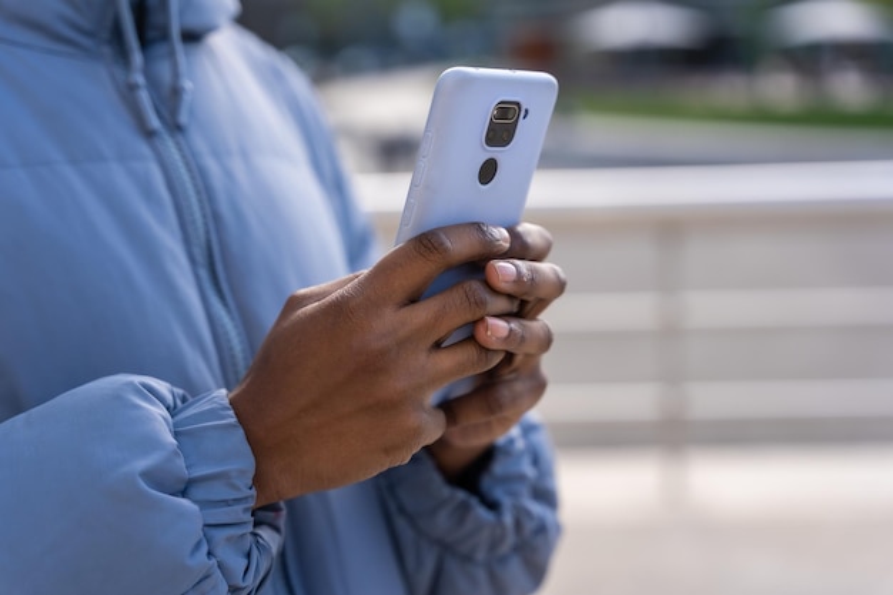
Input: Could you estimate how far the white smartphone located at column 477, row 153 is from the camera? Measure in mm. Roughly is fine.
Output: 931 mm
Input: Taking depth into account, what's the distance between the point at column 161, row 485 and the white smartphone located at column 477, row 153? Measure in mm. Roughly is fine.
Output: 229 mm
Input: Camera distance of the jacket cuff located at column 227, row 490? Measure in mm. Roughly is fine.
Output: 871 mm
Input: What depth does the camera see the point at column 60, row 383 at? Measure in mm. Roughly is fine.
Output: 906 mm
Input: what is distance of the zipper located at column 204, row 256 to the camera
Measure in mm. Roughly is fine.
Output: 967 mm
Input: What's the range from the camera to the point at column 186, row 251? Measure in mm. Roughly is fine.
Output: 958 mm
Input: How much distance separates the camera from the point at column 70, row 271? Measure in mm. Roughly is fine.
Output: 906 mm
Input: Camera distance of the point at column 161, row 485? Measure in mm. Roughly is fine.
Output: 859 mm
